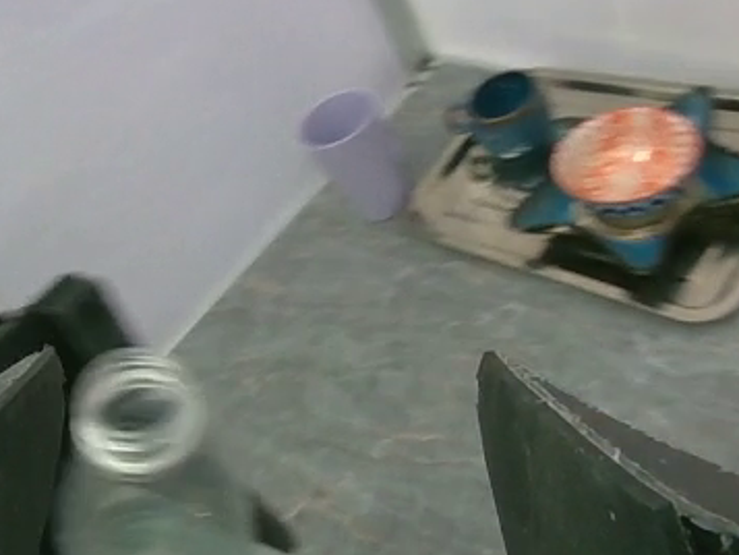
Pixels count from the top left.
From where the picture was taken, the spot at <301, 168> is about 103 centimetres away.
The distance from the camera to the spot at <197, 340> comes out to 88 centimetres.
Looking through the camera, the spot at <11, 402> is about 12 centimetres away.
